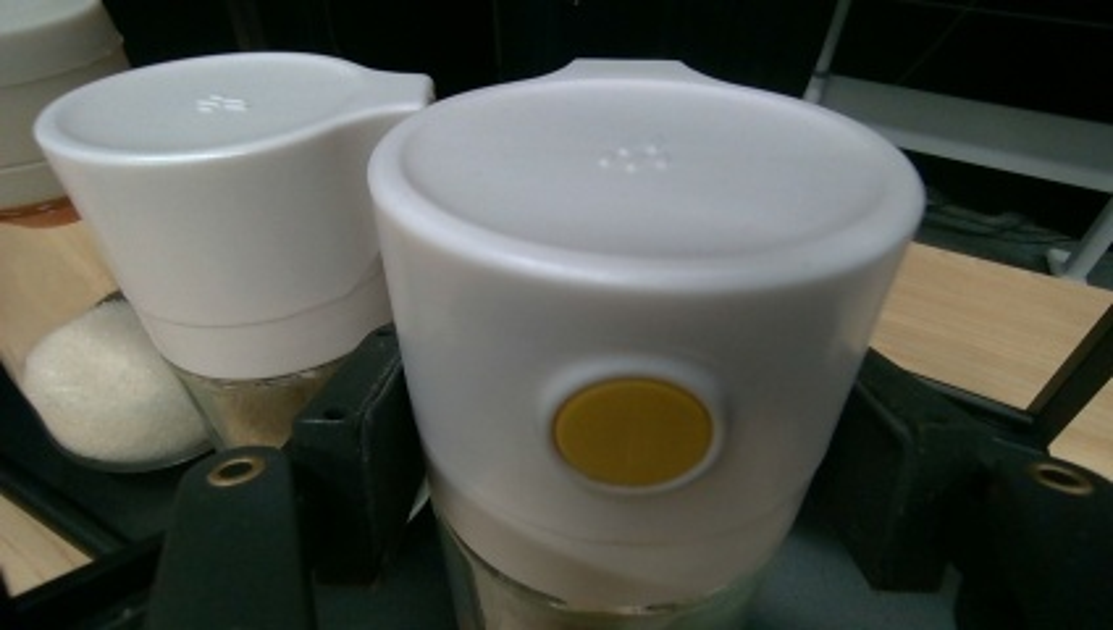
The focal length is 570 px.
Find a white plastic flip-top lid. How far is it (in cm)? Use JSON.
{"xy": [605, 150], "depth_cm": 5.6}
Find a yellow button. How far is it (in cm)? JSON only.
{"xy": [631, 423], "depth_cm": 4.6}
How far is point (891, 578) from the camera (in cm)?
6.8
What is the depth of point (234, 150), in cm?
9.1
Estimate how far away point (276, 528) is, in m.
0.054
